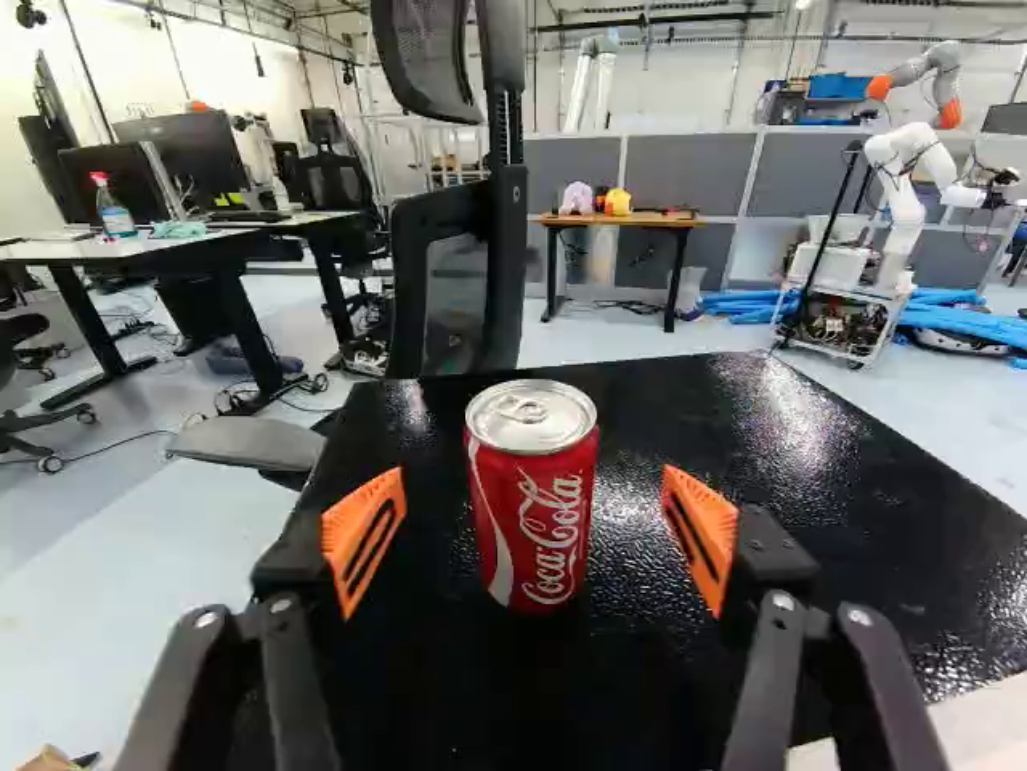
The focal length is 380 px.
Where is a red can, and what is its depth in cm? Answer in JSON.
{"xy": [530, 432], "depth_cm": 14.9}
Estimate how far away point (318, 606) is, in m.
0.11
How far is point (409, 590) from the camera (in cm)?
21.8
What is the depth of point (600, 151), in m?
2.67
